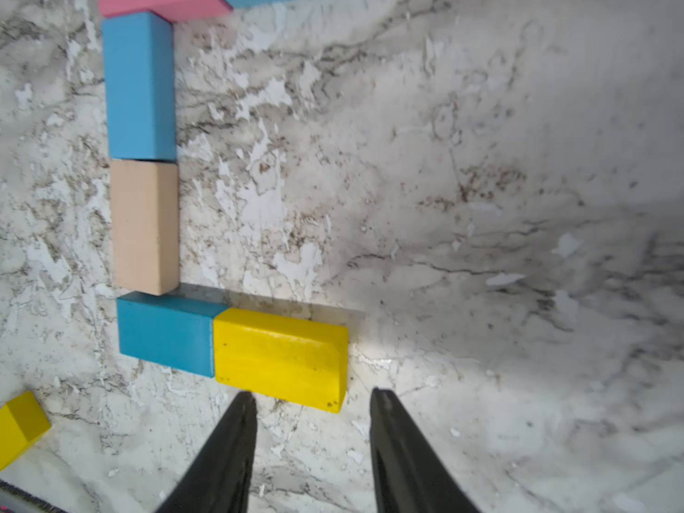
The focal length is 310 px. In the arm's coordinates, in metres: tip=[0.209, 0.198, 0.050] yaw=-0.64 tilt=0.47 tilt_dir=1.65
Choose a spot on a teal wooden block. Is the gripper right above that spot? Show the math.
Teal wooden block: pixel (168, 333)
Where the gripper would land: (332, 360)
Error right in the image ≈ -0.082 m
Error up in the image ≈ -0.002 m
Image right, in the arm's axes = (cos(yaw), sin(yaw)) = (cos(-0.64), sin(-0.64)) = (0.802, -0.597)
Image up, in the arm's axes = (-sin(yaw), cos(yaw)) = (0.597, 0.802)
Move = error right × image right + error up × image up = -0.082 × (0.802, -0.597) + (-0.002) × (0.597, 0.802) = (-0.067, 0.047) m
New position = tip + move = (0.209, 0.198) + (-0.067, 0.047) = (0.142, 0.245) m
Length of the move = √((-0.067)² + 0.047²) = 0.082 m
Lined up (within 0.02 m)? 0.082 ≥ 0.02, so no
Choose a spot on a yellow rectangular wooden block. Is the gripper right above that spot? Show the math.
Yellow rectangular wooden block: pixel (280, 357)
Where the gripper would land: (332, 360)
Error right in the image ≈ -0.023 m
Error up in the image ≈ -0.002 m
Image right, in the arm's axes = (cos(yaw), sin(yaw)) = (cos(-0.64), sin(-0.64)) = (0.802, -0.597)
Image up, in the arm's axes = (-sin(yaw), cos(yaw)) = (0.597, 0.802)
Move = error right × image right + error up × image up = -0.023 × (0.802, -0.597) + (-0.002) × (0.597, 0.802) = (-0.020, 0.012) m
New position = tip + move = (0.209, 0.198) + (-0.020, 0.012) = (0.189, 0.210) m
Length of the move = √((-0.020)² + 0.012²) = 0.023 m
Lined up (within 0.02 m)? 0.023 ≥ 0.02, so no
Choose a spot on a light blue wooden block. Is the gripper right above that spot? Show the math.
Light blue wooden block: pixel (140, 87)
Where the gripper would land: (332, 360)
Error right in the image ≈ -0.089 m
Error up in the image ≈ 0.106 m
Image right, in the arm's axes = (cos(yaw), sin(yaw)) = (cos(-0.64), sin(-0.64)) = (0.802, -0.597)
Image up, in the arm's axes = (-sin(yaw), cos(yaw)) = (0.597, 0.802)
Move = error right × image right + error up × image up = -0.089 × (0.802, -0.597) + 0.106 × (0.597, 0.802) = (-0.008, 0.138) m
New position = tip + move = (0.209, 0.198) + (-0.008, 0.138) = (0.201, 0.336) m
Length of the move = √((-0.008)² + 0.138²) = 0.138 m
Lined up (within 0.02 m)? 0.138 ≥ 0.02, so no
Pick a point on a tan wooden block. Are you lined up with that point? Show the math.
Tan wooden block: pixel (144, 225)
Where the gripper would land: (332, 360)
Error right in the image ≈ -0.093 m
Error up in the image ≈ 0.048 m
Image right, in the arm's axes = (cos(yaw), sin(yaw)) = (cos(-0.64), sin(-0.64)) = (0.802, -0.597)
Image up, in the arm's axes = (-sin(yaw), cos(yaw)) = (0.597, 0.802)
Move = error right × image right + error up × image up = -0.093 × (0.802, -0.597) + 0.048 × (0.597, 0.802) = (-0.046, 0.094) m
New position = tip + move = (0.209, 0.198) + (-0.046, 0.094) = (0.163, 0.292) m
Length of the move = √((-0.046)² + 0.094²) = 0.105 m
Lined up (within 0.02 m)? 0.105 ≥ 0.02, so no
